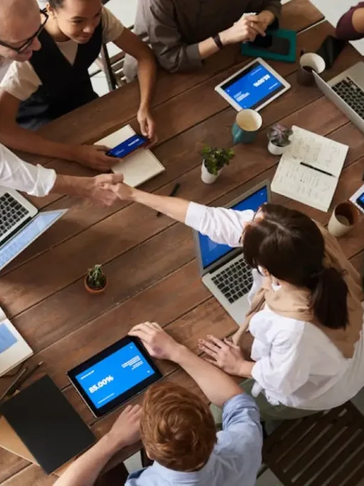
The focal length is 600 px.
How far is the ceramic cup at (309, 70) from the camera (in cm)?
237.9
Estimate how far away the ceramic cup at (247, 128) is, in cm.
225.6
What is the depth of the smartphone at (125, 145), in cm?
223.8
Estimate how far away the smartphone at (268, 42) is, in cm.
243.0
